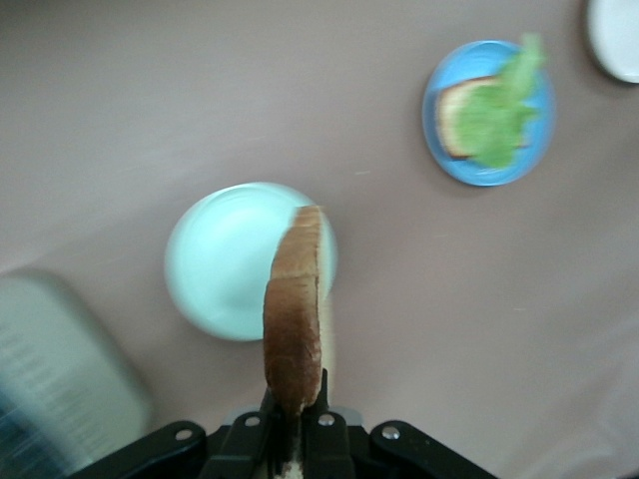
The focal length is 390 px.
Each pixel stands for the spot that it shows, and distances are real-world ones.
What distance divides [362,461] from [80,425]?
1.054 feet

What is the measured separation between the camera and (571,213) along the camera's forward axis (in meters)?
0.626

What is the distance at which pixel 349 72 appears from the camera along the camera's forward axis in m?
0.513

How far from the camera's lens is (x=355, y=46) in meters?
0.510

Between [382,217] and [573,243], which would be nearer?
[382,217]

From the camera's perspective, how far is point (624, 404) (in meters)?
0.714

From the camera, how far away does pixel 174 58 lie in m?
0.462

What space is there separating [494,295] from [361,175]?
294 mm

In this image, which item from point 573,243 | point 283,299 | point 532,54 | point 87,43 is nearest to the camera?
point 283,299

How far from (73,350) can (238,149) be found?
0.288m

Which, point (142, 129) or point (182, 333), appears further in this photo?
point (182, 333)

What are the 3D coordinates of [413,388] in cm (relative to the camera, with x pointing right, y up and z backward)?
(14.3, -22.8, -60.5)

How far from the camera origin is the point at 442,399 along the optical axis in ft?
2.038

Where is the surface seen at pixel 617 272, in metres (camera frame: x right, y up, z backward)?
(0.511, -0.051, -0.665)

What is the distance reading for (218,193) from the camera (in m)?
0.489

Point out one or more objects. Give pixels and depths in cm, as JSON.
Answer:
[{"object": "slice", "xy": [295, 314], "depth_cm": 12.9}, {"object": "blue plate", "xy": [469, 173], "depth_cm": 54.9}]

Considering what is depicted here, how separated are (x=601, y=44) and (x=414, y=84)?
309 mm

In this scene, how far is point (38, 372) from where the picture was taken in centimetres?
31.1
